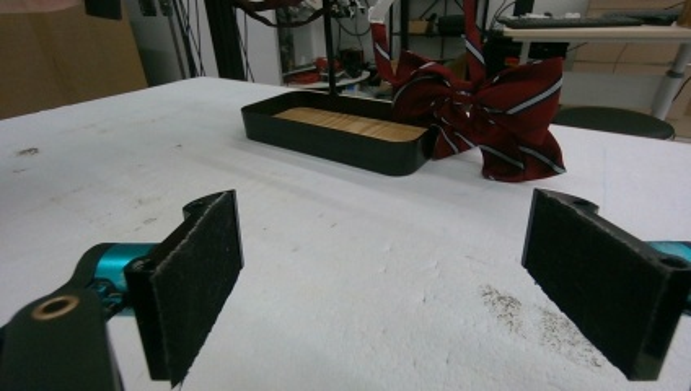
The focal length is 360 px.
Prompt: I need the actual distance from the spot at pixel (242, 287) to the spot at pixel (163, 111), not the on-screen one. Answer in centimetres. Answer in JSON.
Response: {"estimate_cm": 39.1}

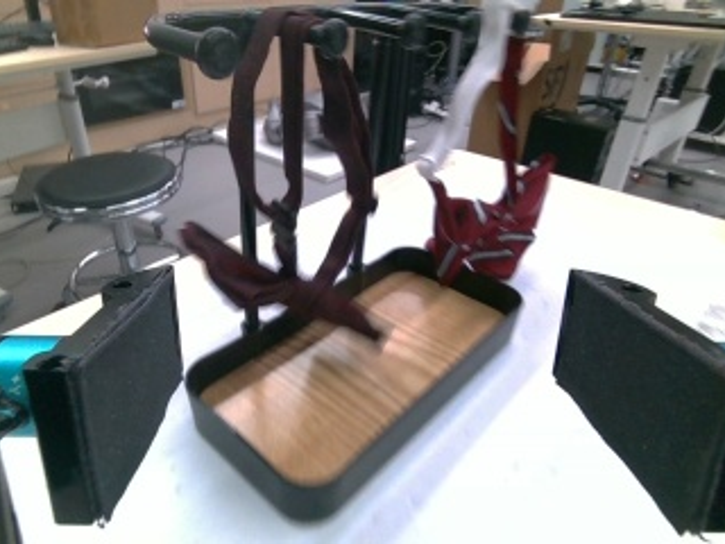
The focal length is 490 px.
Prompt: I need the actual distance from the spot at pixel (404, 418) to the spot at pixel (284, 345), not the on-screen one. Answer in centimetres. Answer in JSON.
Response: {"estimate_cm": 9.3}

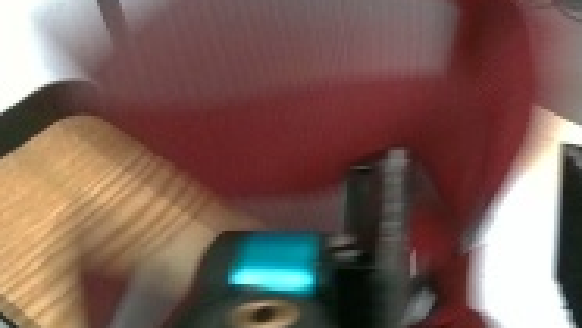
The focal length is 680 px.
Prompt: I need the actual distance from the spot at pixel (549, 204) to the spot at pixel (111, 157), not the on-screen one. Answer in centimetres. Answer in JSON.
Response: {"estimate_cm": 20.6}

